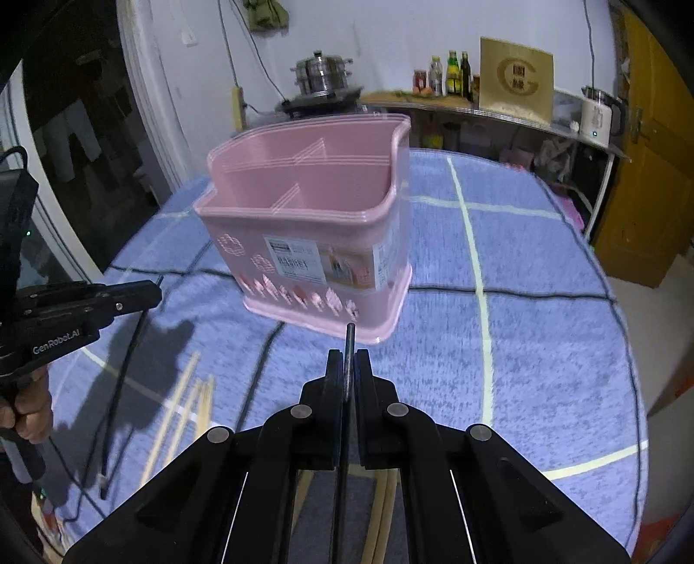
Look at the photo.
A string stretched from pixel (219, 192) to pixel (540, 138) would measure 56.7in.
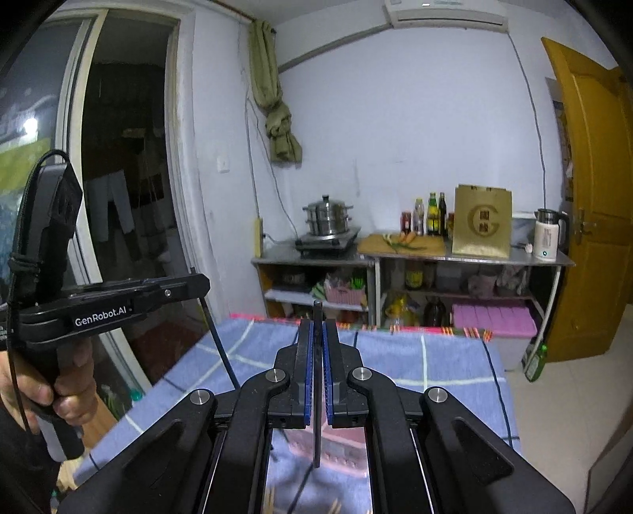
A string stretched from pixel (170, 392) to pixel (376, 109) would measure 67.3in.
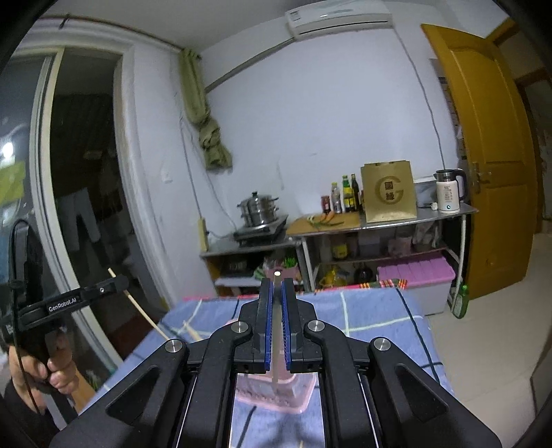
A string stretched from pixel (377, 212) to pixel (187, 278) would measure 49.2in.
